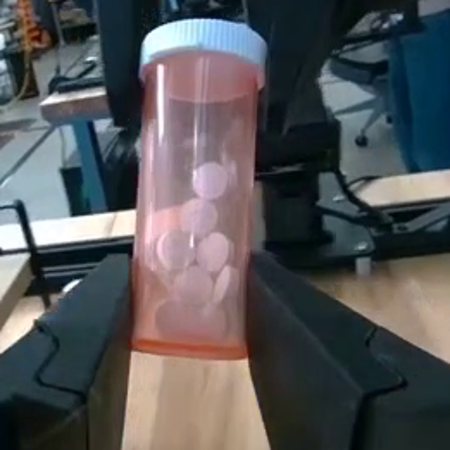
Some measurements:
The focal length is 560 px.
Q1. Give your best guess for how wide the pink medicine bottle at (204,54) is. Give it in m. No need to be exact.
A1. ~0.02 meters.

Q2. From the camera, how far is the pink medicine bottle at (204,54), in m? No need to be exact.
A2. ~0.11 meters.

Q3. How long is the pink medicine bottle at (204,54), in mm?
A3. ~63 millimeters.

